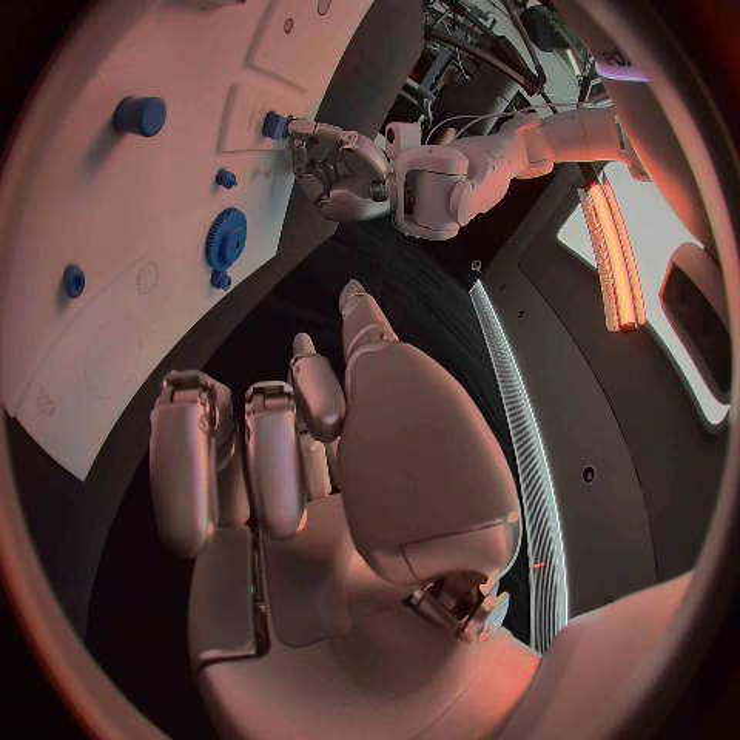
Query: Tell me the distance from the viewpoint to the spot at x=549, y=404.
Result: Somewhere near 113.8 centimetres.
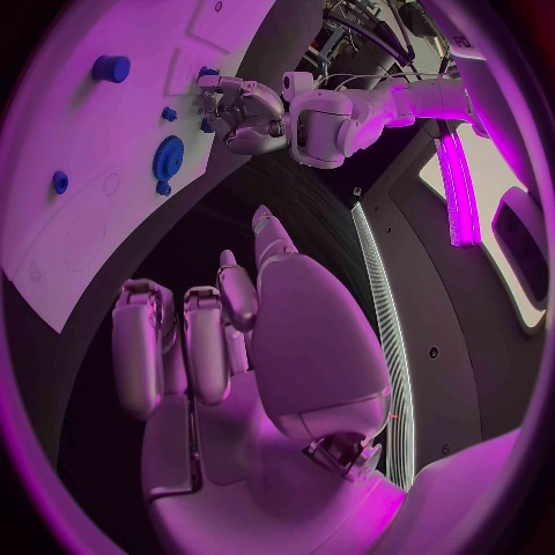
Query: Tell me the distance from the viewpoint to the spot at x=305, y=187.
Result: Somewhere near 184.4 centimetres.
